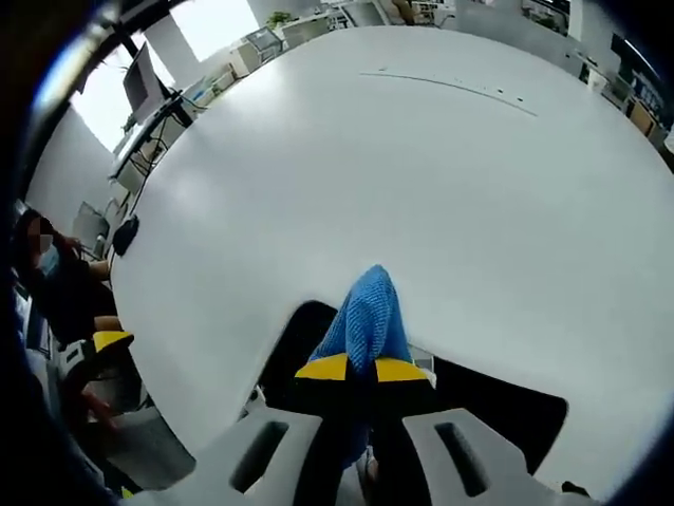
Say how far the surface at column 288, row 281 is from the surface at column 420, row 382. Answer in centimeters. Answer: 12.1
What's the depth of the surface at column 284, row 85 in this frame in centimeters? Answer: 35.5
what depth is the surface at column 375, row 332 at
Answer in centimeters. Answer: 9.5
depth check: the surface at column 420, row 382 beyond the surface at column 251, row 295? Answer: no
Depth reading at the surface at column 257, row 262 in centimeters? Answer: 18.2
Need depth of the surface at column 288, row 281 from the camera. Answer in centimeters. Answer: 16.7
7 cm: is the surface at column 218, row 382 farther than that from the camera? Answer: yes
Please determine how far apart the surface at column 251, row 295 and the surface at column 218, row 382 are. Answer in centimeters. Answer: 8.7
